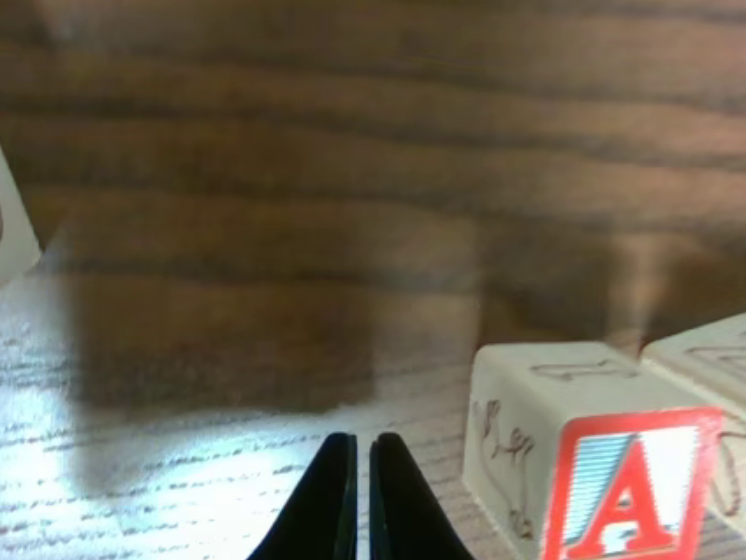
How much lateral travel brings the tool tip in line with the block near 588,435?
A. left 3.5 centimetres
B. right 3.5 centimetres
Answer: B
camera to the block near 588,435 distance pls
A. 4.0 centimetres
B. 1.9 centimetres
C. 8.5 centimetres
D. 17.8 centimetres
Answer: C
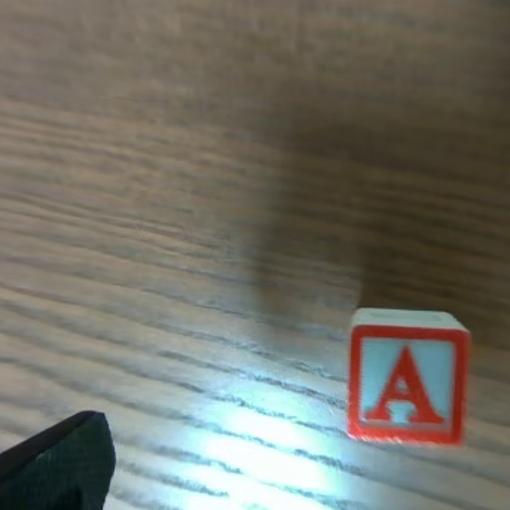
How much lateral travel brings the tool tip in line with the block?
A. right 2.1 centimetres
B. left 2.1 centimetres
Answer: A
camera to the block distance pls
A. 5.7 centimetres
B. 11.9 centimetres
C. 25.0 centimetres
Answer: B
